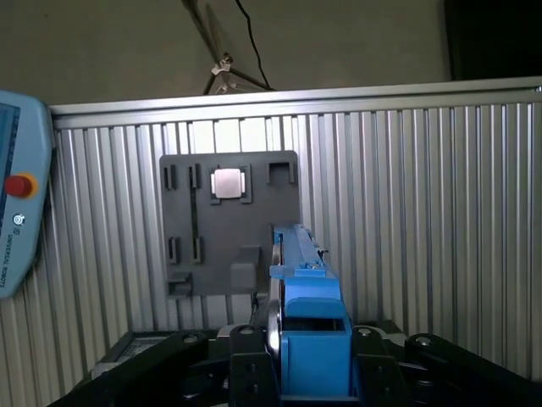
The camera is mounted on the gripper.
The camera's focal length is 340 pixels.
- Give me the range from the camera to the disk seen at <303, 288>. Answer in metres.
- About 0.120 metres.
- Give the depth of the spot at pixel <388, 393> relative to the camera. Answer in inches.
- Maybe 3.3 inches.
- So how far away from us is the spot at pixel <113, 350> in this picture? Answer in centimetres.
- It's about 47.0 centimetres away.
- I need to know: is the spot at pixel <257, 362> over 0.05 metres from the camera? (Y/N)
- Y.
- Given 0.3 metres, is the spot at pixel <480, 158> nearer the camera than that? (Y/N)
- N.
